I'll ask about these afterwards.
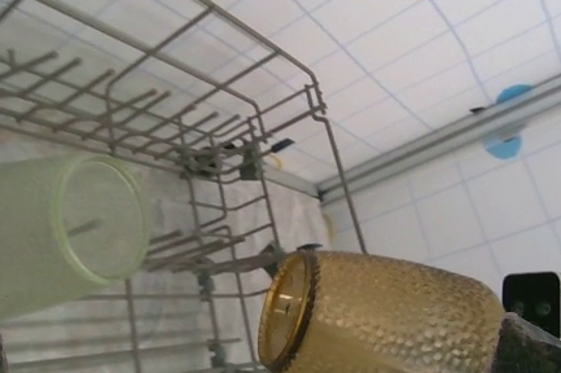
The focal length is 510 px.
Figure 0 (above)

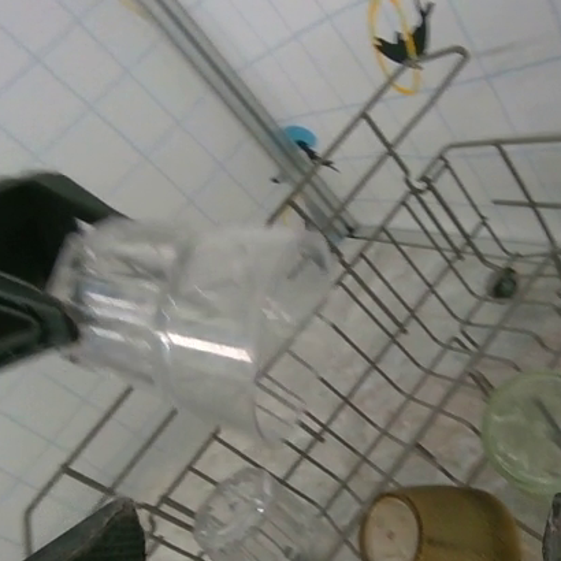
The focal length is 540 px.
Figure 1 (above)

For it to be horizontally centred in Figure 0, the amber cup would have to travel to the left.
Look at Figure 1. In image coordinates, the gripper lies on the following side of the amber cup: left.
